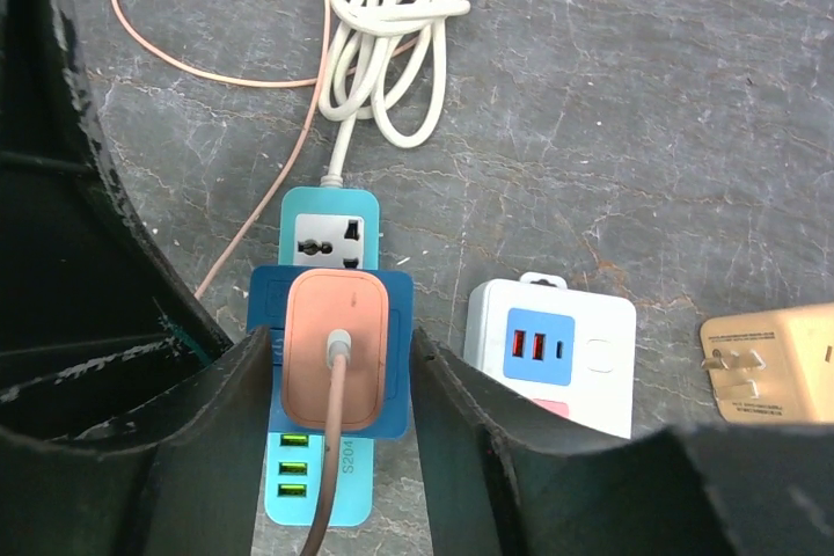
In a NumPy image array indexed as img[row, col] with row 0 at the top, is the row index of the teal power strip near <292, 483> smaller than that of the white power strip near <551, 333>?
no
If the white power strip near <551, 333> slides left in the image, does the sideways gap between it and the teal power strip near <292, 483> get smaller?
yes
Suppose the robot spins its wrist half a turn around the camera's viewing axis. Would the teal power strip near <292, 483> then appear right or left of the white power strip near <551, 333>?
right
